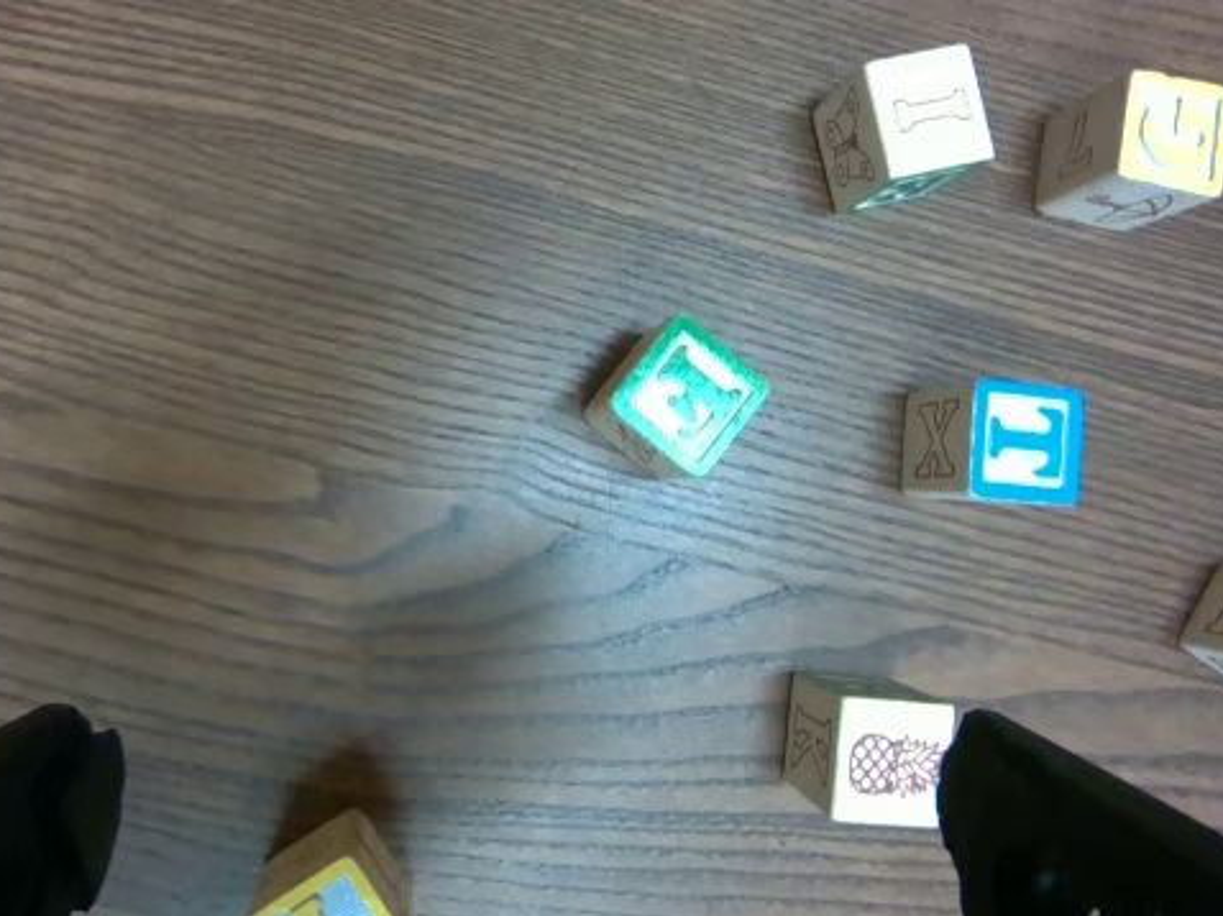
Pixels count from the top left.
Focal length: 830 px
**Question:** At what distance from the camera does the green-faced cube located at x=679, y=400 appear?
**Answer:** Approximately 20.2 centimeters

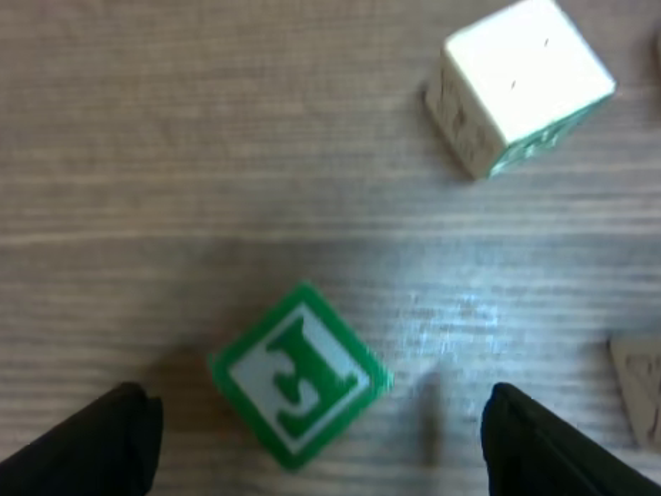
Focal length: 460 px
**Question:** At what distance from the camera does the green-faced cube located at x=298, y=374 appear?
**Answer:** Approximately 10.1 centimeters

